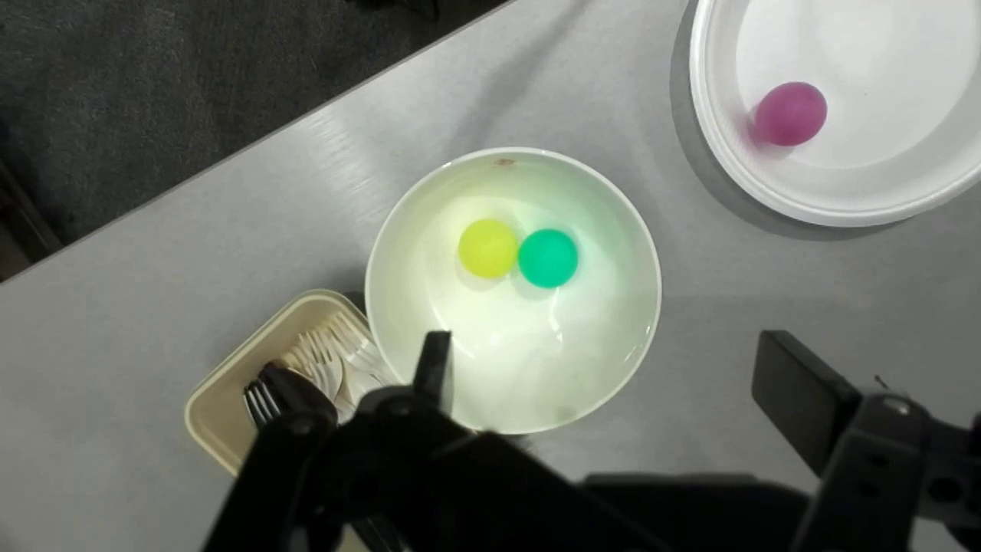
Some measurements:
To grab the plate at <888, 137>, should the gripper move toward the right or left side of the image?
right
Would pulling the plate at <888, 137> to the right bring it closer to the centre of the photo?
no
